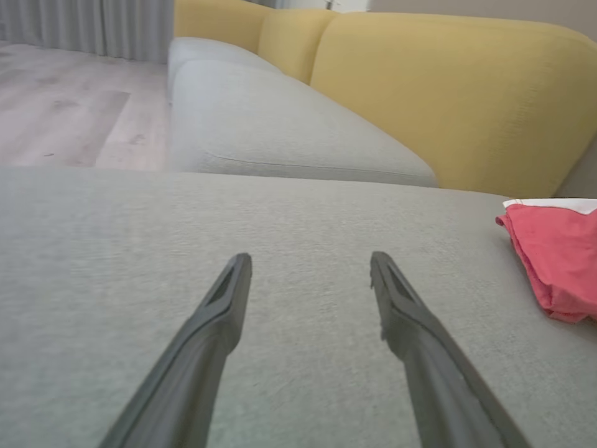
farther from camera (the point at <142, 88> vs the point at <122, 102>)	The point at <142, 88>
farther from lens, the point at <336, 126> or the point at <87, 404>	The point at <336, 126>
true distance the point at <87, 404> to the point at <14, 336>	2.0 inches
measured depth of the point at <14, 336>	5.3 inches
